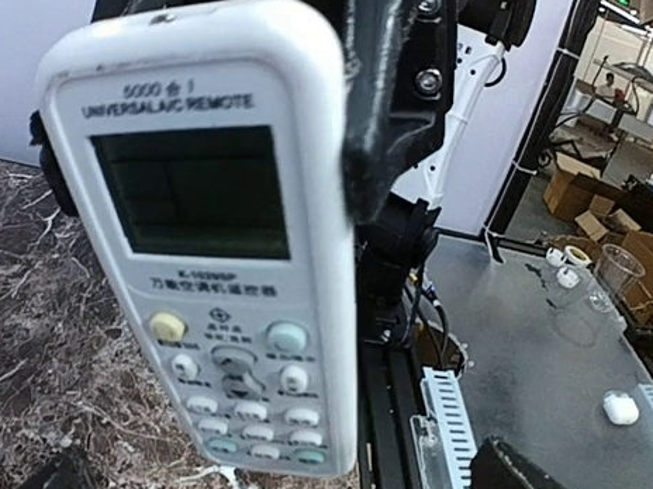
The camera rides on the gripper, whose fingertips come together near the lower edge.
How much do I need to move up or down, in my own frame, to center the gripper on the remote control at (193,118) in centimeters?
Up 7.3 centimetres
What is the lateral distance, with direction, from the gripper tips to the remote control at (193,118) in centimeters?
Left 1.4 centimetres
